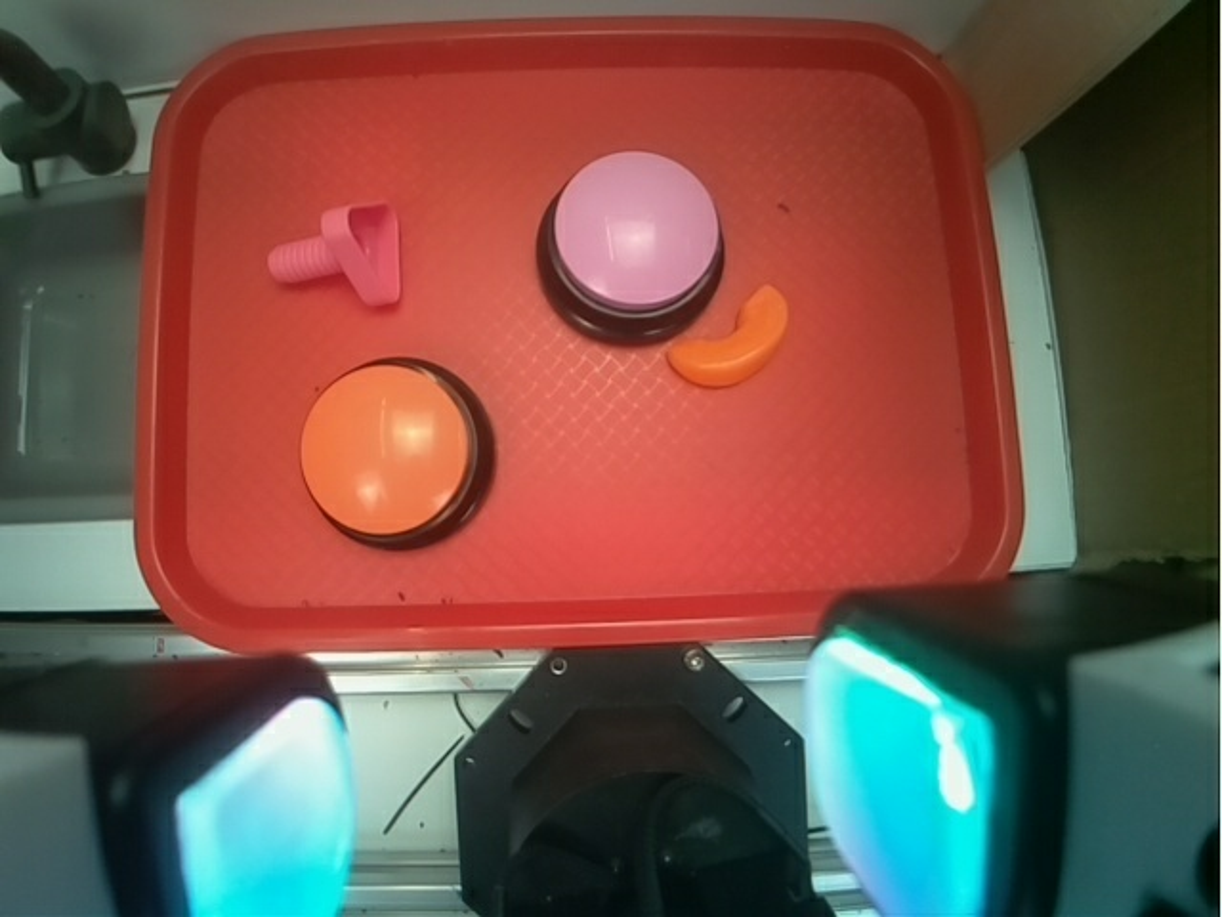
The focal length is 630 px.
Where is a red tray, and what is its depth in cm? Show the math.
Pixel: (659, 507)
Endpoints: (141, 346), (1004, 319)
Size in the image = sqrt((1004 - 141)**2 + (346 - 319)**2) = 863 px
True size ~ 41.4 cm
Distance = focal length * true size / size in the image = 630 * 41.4 / 863 = 30.2 cm
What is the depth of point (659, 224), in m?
0.27
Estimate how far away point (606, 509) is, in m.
0.29
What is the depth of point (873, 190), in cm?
31.1
